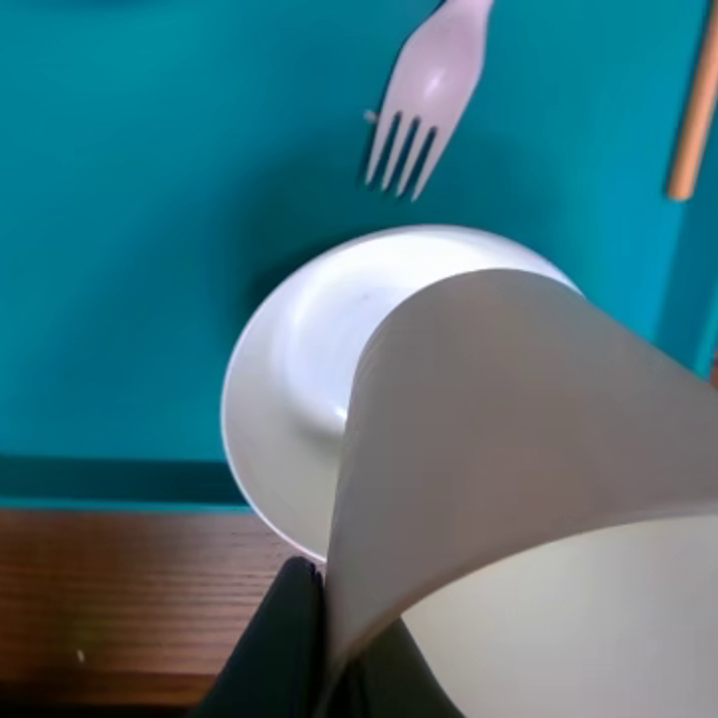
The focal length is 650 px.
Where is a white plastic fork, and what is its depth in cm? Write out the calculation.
Position in the image: (435, 76)
Edge pixels: (392, 78), (464, 106)
Size in the image = sqrt((464 - 392)^2 + (106 - 78)^2) = 77 px
Physical size ≈ 2.4 cm
Distance = focal length * physical size / size in the image = 650 * 2.4 / 77 = 20.3 cm
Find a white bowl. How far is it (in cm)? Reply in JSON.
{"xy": [316, 320], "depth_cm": 21.1}
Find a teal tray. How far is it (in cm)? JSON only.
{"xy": [80, 158], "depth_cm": 20.9}
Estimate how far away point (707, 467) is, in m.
0.068
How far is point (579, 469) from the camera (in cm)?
7.1
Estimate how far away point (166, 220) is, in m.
0.218
